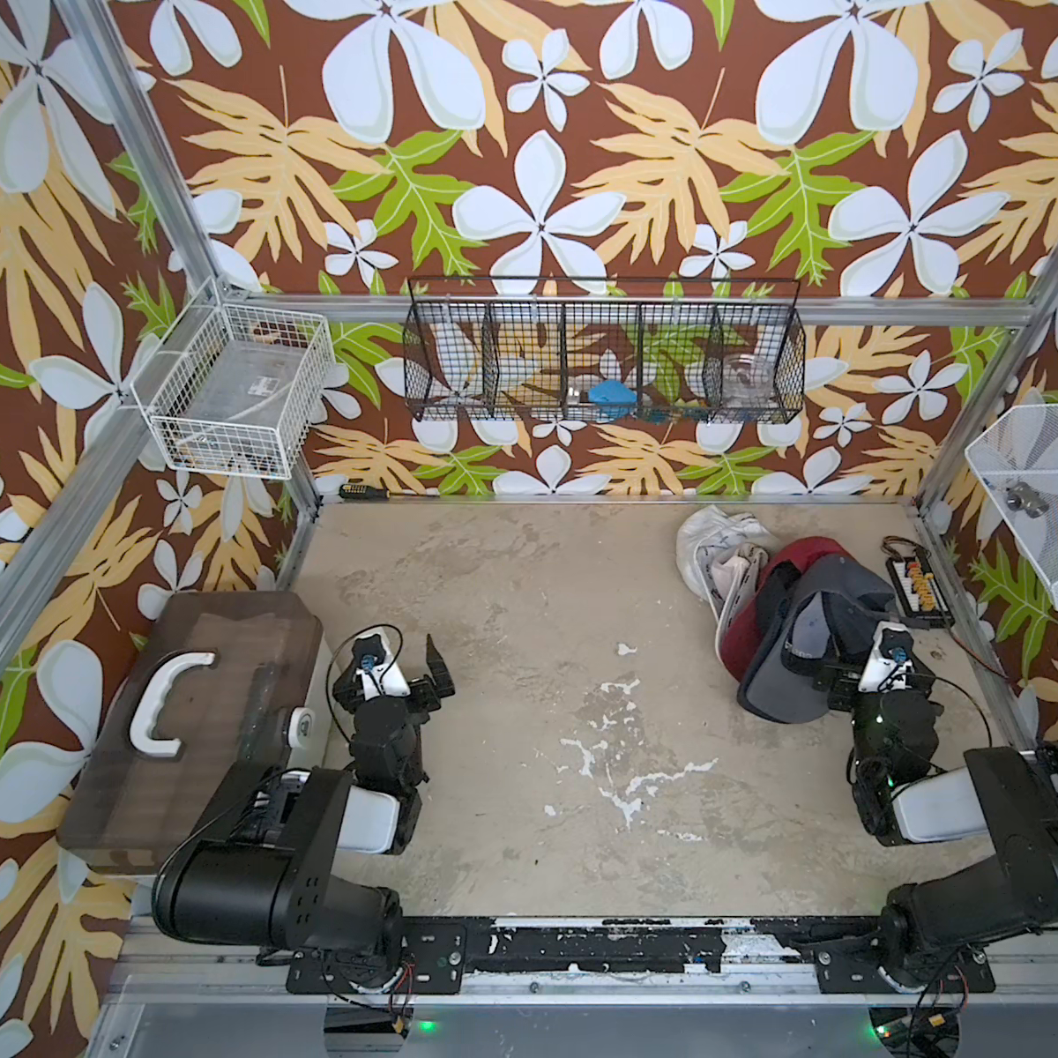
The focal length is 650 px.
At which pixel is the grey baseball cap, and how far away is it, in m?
(823, 615), 0.990 m
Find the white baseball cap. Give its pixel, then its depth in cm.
(721, 555), 103.4 cm
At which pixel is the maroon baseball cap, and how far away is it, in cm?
(778, 574), 91.2 cm
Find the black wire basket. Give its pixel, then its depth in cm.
(567, 348), 98.9 cm
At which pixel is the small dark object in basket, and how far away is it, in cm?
(1019, 495), 86.6 cm
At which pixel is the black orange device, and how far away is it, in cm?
(920, 601), 106.9 cm
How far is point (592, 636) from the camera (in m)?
1.045
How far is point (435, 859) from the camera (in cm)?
83.2
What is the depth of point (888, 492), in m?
1.275
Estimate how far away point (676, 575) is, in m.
1.086
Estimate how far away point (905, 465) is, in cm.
121.2
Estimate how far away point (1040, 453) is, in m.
0.970
